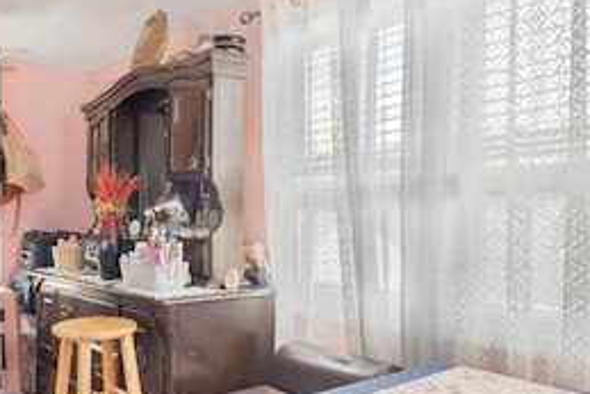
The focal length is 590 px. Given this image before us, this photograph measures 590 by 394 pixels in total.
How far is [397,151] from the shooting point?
2.23m

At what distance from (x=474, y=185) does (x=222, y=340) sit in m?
1.10

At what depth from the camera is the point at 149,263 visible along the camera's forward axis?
243 centimetres

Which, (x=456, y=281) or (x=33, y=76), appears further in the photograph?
(x=33, y=76)

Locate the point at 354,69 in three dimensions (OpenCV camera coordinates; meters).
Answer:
(0.19, -0.48, 2.33)

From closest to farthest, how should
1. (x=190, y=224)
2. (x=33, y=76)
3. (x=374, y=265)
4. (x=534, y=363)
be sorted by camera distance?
(x=534, y=363) → (x=374, y=265) → (x=190, y=224) → (x=33, y=76)

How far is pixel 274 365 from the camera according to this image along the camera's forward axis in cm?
223

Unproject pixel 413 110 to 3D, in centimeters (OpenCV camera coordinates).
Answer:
(36, -29, 213)

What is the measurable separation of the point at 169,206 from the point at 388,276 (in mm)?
1114

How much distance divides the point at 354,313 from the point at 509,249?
60cm

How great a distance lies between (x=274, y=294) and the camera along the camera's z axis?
255cm

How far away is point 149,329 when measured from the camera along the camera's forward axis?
2278 mm

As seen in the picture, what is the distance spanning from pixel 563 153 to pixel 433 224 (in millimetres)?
426

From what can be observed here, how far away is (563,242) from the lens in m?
1.80

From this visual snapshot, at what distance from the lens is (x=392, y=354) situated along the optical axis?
7.23ft

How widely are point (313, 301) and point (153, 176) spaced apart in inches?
48.7

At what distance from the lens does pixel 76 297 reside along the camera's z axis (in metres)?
2.69

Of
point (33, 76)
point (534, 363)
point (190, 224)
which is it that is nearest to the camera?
point (534, 363)

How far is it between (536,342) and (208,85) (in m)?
1.60

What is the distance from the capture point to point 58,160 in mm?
4003

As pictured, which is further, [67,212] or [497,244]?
[67,212]

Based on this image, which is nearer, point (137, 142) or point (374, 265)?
point (374, 265)

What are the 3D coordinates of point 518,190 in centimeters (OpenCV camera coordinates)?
(60, -2, 188)
